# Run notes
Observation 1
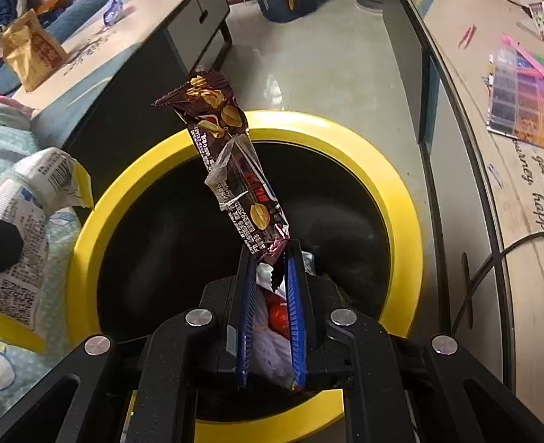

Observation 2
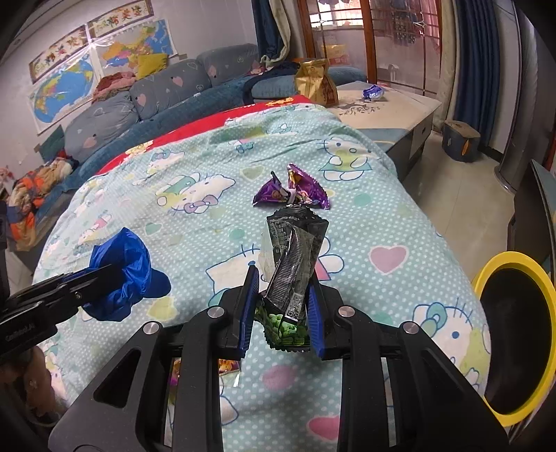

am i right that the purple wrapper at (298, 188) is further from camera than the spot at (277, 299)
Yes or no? Yes.
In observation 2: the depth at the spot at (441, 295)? 133 millimetres.
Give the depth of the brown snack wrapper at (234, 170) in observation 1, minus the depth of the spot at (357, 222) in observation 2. -99 millimetres.
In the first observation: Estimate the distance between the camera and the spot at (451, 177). 449 millimetres.
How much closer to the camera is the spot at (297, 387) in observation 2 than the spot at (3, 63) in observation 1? 1289 millimetres.
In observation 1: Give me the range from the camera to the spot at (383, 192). 212 millimetres.
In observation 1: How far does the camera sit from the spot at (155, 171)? 294 millimetres.
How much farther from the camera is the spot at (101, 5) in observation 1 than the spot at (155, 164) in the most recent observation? 1036 millimetres.
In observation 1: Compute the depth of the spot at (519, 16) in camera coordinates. 398 millimetres.
